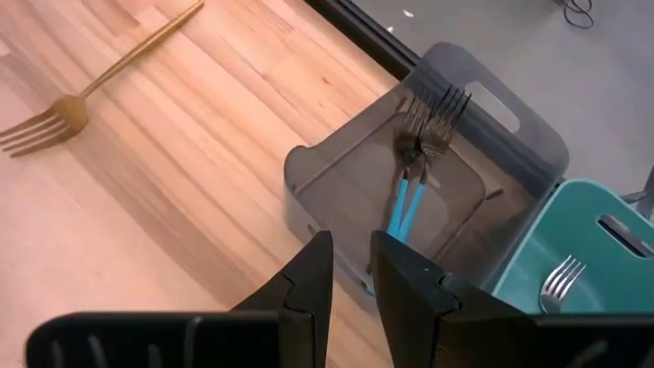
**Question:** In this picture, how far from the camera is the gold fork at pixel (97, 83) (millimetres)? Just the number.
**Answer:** 274

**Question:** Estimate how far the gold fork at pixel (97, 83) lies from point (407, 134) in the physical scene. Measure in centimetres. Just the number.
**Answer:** 27.2

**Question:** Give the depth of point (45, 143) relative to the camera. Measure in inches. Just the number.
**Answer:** 9.8

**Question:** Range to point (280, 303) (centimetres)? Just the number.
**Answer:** 6.0

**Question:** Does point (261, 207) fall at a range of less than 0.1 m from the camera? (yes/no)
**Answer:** No

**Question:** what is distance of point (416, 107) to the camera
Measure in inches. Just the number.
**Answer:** 12.0

